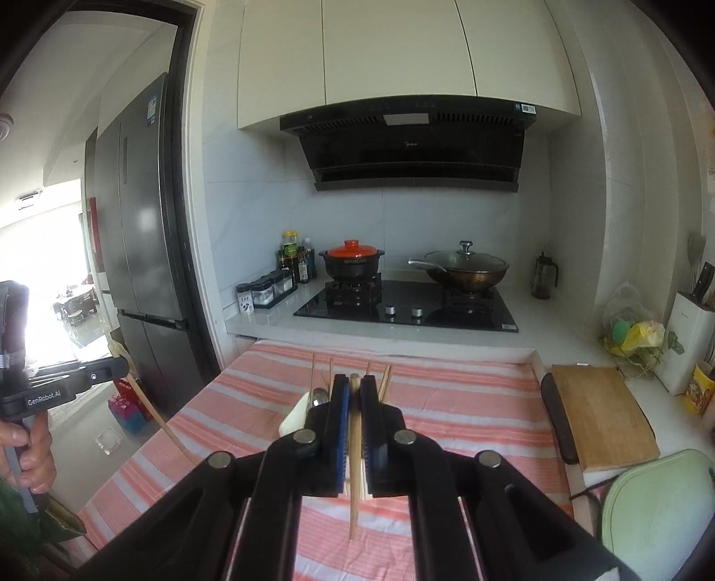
depth from camera for the fridge near (142, 245)
[cm]
around 89.0 centimeters
How far off is pixel (455, 318) from whoever took this picture in cm?
around 84.7 centimeters
Quick one: depth of pixel (514, 427) in cm?
around 47.2 centimeters
Is it the case that pixel (223, 234) is closer to the camera than pixel (584, 304)?
no
For the log: distance between the fridge near (142, 245) and pixel (584, 304) in cm?
around 169.4 centimeters
What's the straight distance from pixel (447, 99) over to pixel (514, 427) in cm?
around 91.9 centimeters
Compute the norm of the vector from pixel (455, 318) to pixel (147, 179). [cm]
around 125.4 centimeters
